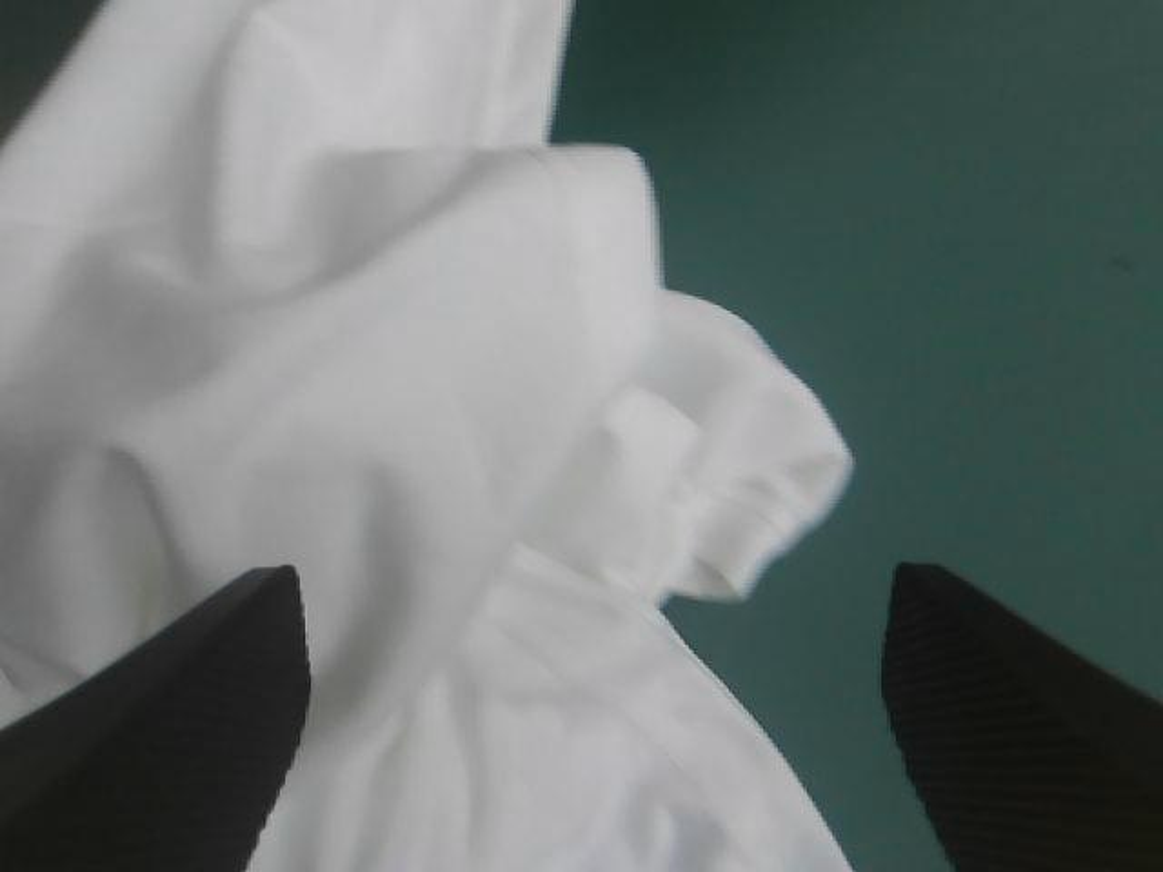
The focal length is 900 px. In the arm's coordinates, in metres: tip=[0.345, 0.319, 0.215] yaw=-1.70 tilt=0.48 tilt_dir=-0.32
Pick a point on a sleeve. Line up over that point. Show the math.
Sleeve: pixel (765, 489)
Going straight down, the gripper lands at: (536, 562)
Gap right in the picture: about 0.061 m
Gap up in the picture: about 0.021 m
Picture right, in the arm's axes = (cos(yaw), sin(yaw)) = (cos(-1.70), sin(-1.70)) = (-0.129, -0.992)
Picture up, in the arm's axes = (-sin(yaw), cos(yaw)) = (0.992, -0.129)
Move = gap right * picture right + gap up * picture up = 0.061 * (-0.129, -0.992) + 0.021 * (0.992, -0.129) = (0.013, -0.063) m
Target = tip + move = (0.345, 0.319) + (0.013, -0.063) = (0.358, 0.256) m
Length of the move = sqrt(0.013^2 + (-0.063)^2) = 0.064 m
Already lined up (within 0.02 m)? 0.064 >= 0.02, so no
